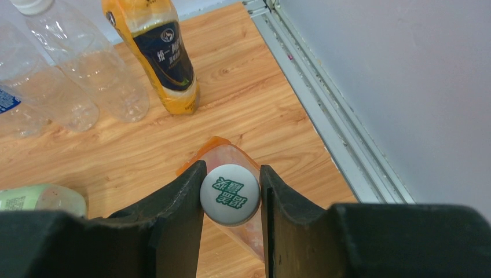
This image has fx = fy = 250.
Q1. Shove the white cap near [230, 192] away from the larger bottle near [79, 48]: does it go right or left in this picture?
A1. Right

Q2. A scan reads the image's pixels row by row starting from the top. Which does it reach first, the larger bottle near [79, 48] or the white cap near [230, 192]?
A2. The larger bottle

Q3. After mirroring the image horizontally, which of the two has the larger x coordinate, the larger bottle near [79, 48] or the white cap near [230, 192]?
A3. The larger bottle

